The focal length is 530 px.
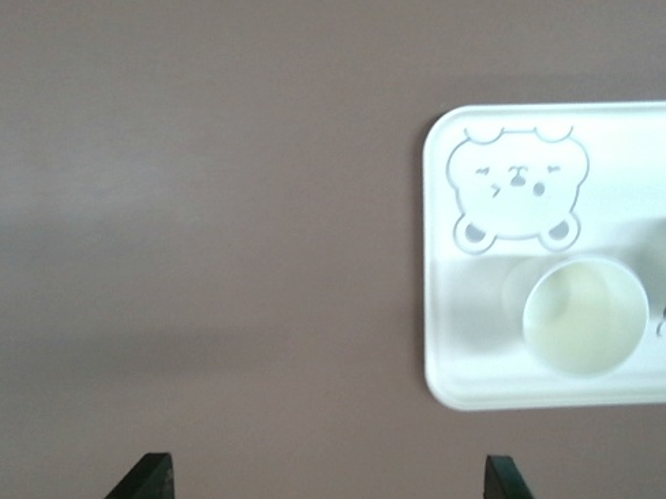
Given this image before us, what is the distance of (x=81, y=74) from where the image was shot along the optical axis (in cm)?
38.7

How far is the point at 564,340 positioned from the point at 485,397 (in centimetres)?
7.3

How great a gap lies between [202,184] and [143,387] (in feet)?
0.54

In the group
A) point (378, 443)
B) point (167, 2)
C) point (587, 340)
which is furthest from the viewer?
point (378, 443)

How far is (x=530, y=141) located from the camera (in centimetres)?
37.5

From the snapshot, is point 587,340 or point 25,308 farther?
point 25,308

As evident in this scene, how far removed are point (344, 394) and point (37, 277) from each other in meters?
0.25

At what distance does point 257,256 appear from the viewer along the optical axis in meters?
0.40

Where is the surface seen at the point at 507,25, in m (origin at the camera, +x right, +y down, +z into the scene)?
(0.121, -0.156, 0.371)

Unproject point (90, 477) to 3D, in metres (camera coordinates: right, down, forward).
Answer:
(-0.193, 0.183, 0.419)

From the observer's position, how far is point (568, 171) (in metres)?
0.38

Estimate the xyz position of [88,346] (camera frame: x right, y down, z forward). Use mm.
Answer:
(-186, 75, 408)

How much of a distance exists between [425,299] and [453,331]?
3.4 centimetres

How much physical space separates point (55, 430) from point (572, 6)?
1.630 ft

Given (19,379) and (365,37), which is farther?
(19,379)

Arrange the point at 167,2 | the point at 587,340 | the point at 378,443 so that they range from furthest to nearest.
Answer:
1. the point at 378,443
2. the point at 167,2
3. the point at 587,340

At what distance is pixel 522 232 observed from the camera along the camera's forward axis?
383mm

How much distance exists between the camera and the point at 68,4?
1.255 feet

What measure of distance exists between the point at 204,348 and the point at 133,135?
6.42 inches

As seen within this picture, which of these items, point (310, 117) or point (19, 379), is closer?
point (310, 117)

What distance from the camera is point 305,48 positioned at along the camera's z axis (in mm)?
378

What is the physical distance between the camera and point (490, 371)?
1.292 feet

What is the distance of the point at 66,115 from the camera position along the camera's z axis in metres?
0.39
